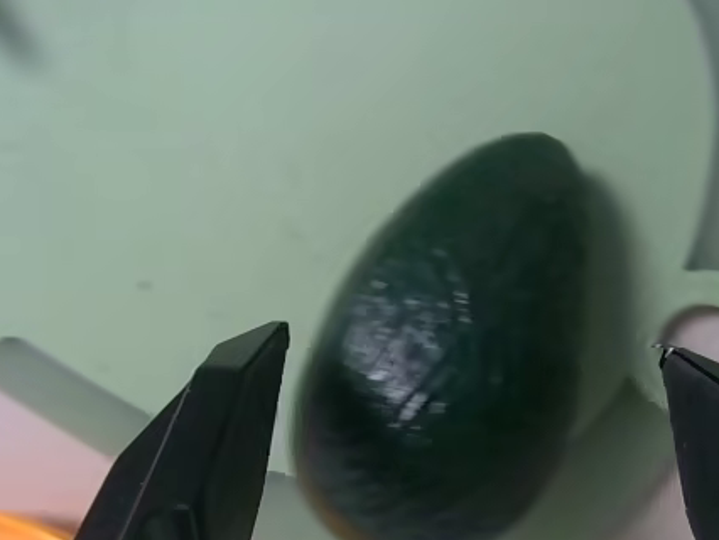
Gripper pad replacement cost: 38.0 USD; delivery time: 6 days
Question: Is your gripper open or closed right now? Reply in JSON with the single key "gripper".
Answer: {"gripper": "open"}

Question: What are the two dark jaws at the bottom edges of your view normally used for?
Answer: They are used for grasping and holding objects.

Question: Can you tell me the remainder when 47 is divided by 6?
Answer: It is 5.

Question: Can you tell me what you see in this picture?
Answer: A dark green avocado rests on a pale green surface, with black gripper fingers on either side and a bit of something orange in the bottom left corner.

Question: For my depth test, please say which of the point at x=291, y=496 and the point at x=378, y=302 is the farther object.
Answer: The point at x=291, y=496 is further away.

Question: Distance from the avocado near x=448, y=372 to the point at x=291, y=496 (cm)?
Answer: The distance is about 10.7 centimeters.

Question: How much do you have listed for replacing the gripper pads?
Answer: 38.0 USD

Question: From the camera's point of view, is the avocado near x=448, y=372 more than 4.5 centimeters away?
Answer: yep

